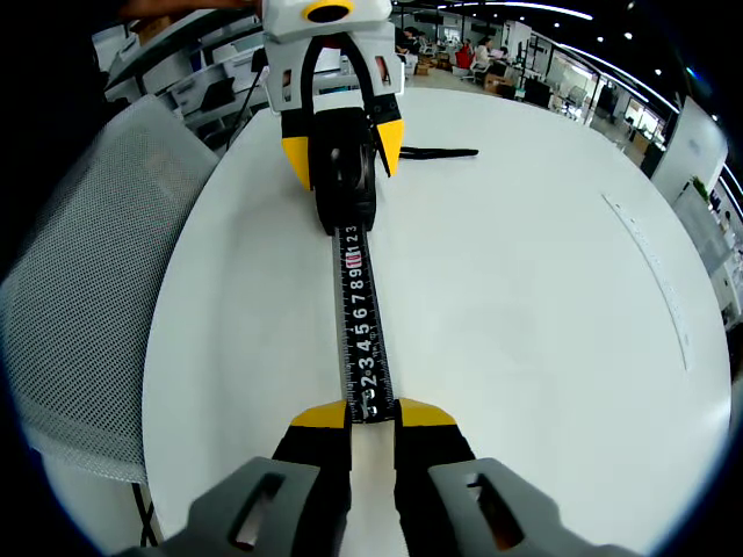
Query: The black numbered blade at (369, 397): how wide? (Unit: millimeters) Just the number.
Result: 22
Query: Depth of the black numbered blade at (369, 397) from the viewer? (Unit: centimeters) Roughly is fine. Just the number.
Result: 12
